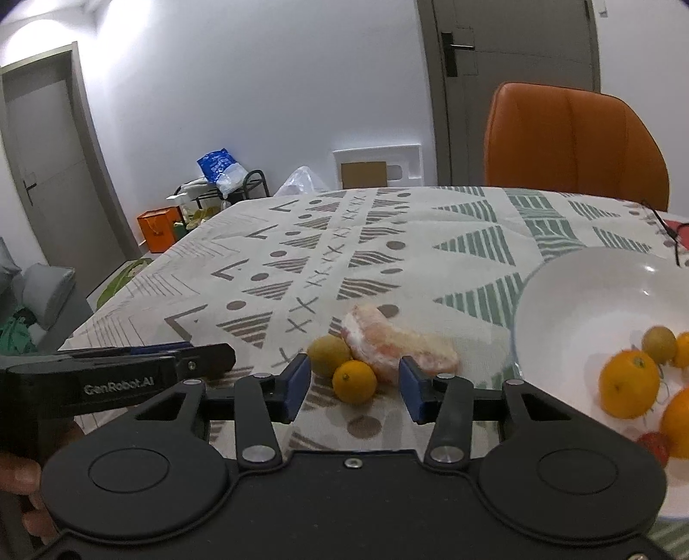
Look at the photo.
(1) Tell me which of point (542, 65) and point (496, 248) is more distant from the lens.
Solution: point (542, 65)
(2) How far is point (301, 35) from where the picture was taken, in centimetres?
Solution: 127.8 centimetres
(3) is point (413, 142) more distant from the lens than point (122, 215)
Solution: no
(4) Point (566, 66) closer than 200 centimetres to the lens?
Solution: yes
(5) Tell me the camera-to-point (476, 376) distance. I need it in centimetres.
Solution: 17.5 centimetres
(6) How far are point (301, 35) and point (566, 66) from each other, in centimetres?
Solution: 134.0 centimetres
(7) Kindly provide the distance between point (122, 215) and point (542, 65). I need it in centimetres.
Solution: 305.7 centimetres
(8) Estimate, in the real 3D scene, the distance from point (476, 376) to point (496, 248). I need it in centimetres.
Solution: 14.9 centimetres
